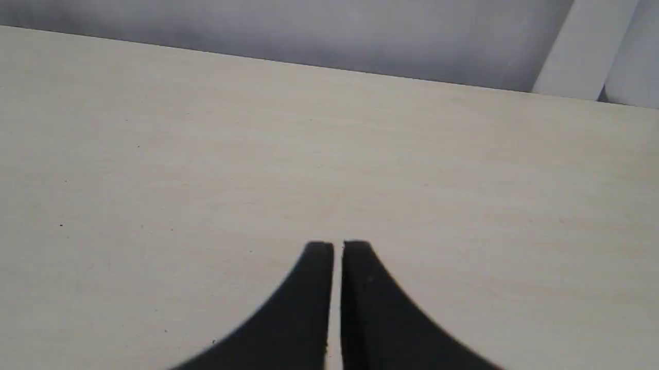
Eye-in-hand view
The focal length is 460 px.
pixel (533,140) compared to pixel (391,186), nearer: pixel (391,186)
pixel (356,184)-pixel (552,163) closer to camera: pixel (356,184)
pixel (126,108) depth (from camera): 509mm
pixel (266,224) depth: 380mm
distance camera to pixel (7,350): 265mm
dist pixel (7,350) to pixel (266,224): 186mm
